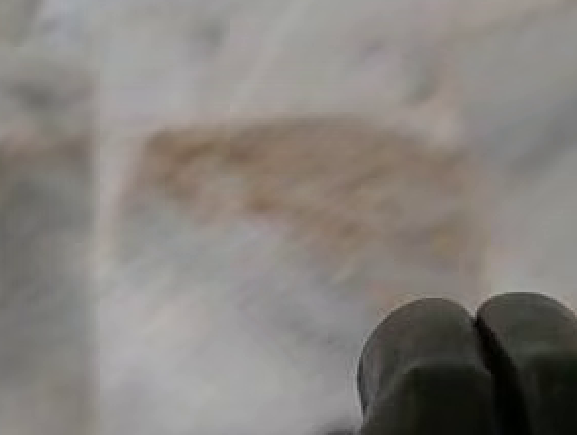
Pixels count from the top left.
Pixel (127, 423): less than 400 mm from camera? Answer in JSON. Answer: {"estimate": false}
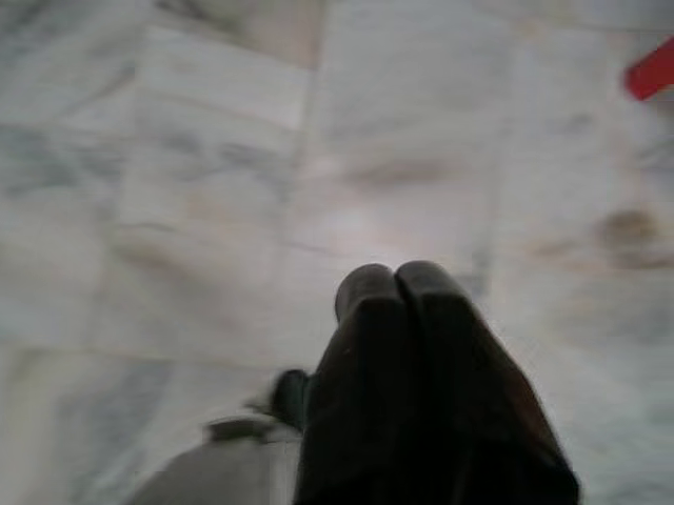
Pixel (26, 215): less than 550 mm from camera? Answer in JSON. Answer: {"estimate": false}
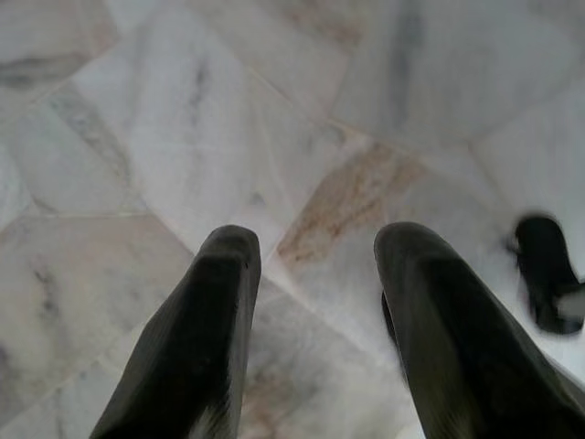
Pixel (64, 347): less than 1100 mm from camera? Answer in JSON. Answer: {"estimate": true}
